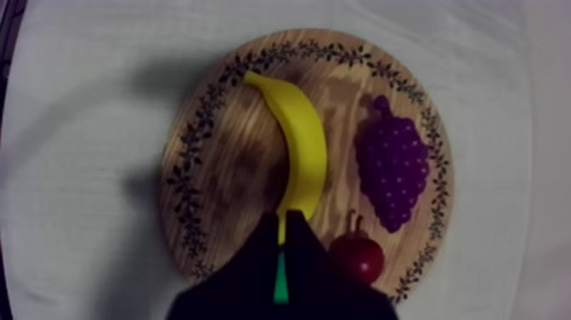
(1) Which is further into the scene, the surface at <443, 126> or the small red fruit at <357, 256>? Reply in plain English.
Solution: That's the surface at <443, 126>.
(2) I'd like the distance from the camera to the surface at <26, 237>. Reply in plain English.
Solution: 21.7 centimeters, roughly.
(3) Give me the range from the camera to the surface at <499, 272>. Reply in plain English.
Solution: Close to 40.7 centimeters.
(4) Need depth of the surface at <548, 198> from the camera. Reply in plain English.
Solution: That's 41.5 centimeters.
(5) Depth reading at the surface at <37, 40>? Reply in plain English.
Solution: 21.6 centimeters.
